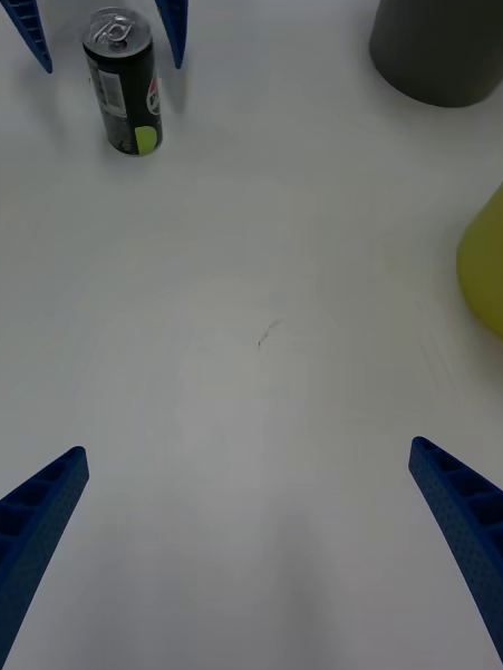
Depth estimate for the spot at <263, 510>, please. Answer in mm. About 302 mm from the camera.
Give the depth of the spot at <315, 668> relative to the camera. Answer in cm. 26.8 cm.
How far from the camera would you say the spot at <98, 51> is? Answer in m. Around 0.301 m.
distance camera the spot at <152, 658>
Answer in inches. The spot at <152, 658> sits about 10.2 in away.
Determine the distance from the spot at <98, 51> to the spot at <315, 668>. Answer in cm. The distance is about 43.0 cm.
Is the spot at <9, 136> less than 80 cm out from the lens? Yes.
